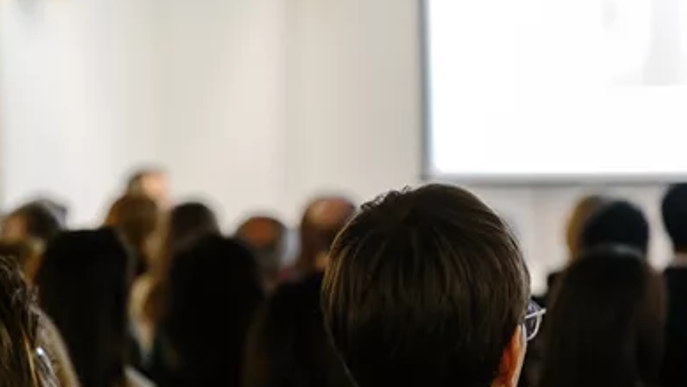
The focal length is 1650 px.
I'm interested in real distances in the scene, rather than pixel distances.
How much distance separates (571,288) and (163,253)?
2082mm

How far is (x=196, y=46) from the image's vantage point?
10.0 metres

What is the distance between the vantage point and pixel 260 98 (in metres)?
9.90

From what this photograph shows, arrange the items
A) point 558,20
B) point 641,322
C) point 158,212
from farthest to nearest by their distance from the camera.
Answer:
point 558,20 > point 158,212 > point 641,322

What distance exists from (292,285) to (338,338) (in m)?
1.69

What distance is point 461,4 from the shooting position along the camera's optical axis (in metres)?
9.16

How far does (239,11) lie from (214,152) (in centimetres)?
86

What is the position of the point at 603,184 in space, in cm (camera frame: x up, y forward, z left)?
(5, 890, -141)

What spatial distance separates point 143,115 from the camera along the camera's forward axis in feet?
33.2

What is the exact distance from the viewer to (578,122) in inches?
352

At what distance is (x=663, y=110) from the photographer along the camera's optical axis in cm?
873

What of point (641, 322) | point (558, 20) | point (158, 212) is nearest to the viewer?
point (641, 322)

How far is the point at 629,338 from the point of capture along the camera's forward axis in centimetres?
314

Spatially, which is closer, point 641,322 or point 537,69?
point 641,322

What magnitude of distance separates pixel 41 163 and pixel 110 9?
112cm

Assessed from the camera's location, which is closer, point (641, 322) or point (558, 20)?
point (641, 322)

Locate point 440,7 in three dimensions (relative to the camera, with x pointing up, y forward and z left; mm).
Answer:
(1035, 9204, -542)

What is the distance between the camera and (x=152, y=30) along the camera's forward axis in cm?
1015

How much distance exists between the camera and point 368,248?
1.49m

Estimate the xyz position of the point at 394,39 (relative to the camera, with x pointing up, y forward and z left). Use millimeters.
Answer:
(899, 9667, -300)

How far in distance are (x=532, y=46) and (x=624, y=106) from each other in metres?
0.62

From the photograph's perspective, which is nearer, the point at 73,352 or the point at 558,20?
the point at 73,352

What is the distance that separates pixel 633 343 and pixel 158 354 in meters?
1.52
